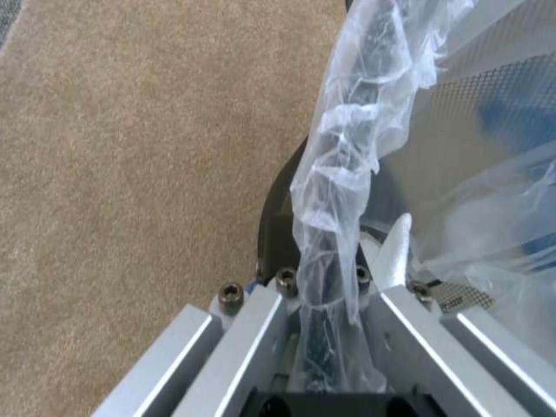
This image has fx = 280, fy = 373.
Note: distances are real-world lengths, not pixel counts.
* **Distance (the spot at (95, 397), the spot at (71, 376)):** 3.4 cm.
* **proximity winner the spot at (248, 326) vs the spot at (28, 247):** The spot at (248, 326).
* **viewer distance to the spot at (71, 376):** 32.7 cm.
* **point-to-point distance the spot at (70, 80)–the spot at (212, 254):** 28.1 cm.
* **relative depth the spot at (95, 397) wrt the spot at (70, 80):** -7.6 cm.
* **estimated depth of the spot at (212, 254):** 38.9 cm.
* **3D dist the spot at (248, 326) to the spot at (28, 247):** 40.5 cm.
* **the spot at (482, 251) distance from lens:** 21.7 cm.
